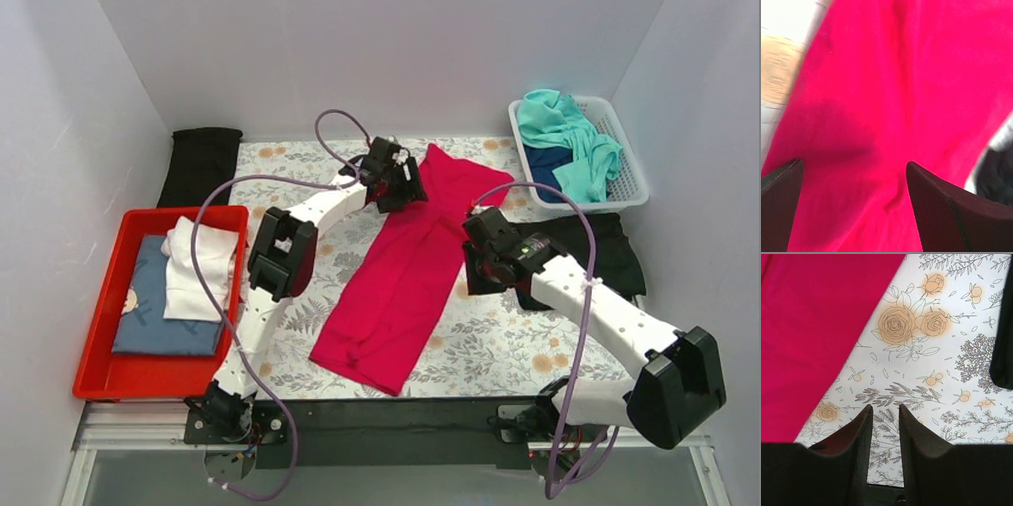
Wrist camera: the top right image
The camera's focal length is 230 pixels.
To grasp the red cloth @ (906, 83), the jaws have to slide right.
